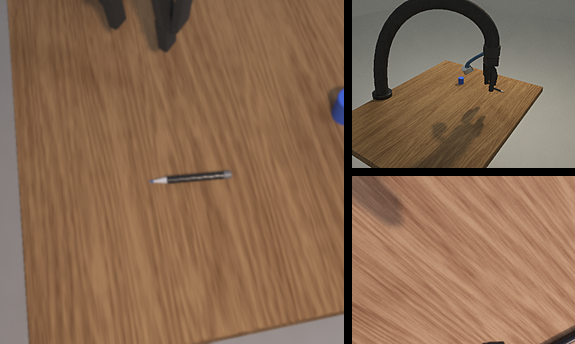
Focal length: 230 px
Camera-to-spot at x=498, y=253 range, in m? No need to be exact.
0.18 metres

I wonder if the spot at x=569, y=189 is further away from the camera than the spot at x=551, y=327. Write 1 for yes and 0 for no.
0

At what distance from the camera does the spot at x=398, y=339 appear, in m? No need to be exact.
0.21 metres

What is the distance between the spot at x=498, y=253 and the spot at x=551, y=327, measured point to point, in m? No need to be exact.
0.09 metres

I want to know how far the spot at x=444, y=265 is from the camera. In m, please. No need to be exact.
0.18 metres

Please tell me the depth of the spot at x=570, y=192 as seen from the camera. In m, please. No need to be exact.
0.17 metres

